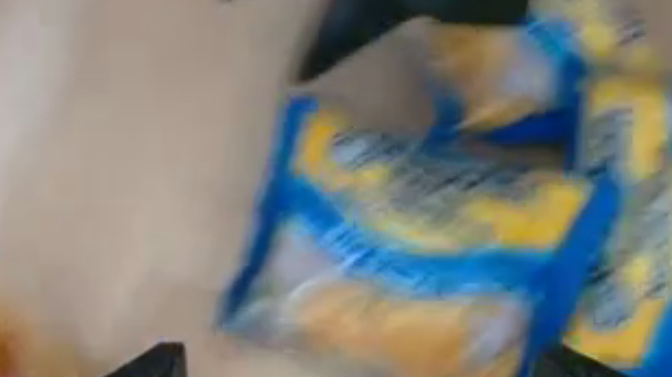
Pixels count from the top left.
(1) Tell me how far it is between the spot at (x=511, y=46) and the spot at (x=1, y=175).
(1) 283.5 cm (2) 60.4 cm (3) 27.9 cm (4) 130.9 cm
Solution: 3
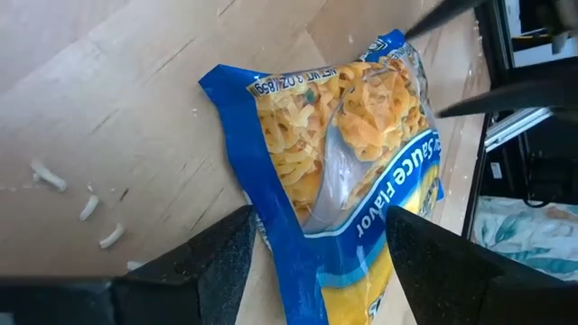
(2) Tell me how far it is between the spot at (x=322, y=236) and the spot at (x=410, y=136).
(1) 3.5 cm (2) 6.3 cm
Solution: 2
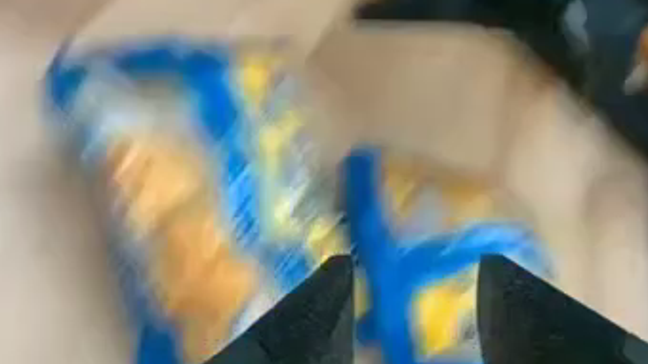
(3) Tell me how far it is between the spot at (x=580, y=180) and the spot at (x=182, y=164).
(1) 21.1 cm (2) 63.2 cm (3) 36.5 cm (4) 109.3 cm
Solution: 3
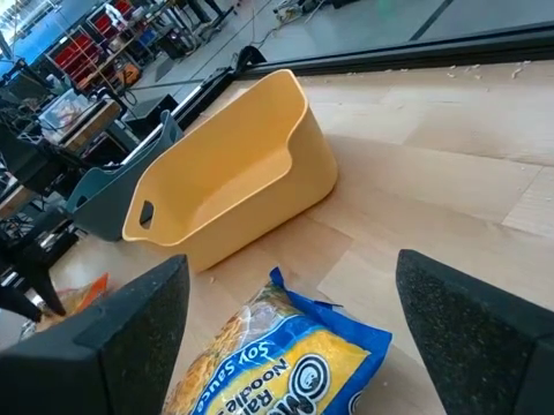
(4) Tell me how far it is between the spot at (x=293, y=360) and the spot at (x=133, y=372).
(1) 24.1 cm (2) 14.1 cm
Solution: 2
